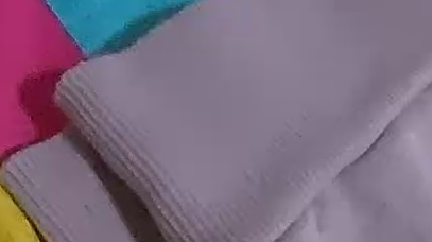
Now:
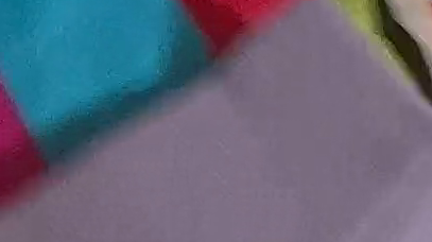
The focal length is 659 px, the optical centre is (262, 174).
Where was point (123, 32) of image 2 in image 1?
out of view
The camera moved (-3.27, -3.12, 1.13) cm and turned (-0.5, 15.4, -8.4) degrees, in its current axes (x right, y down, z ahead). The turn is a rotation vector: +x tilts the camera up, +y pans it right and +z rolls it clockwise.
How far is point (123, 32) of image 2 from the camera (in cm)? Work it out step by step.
In image 1: out of view, so can't triangulate
Depth by eye ≈ 17.7 cm
